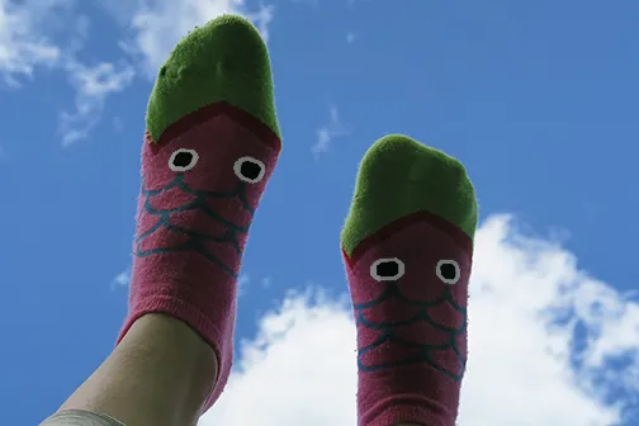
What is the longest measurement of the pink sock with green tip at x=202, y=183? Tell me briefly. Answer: Approximately 23.0 centimetres.
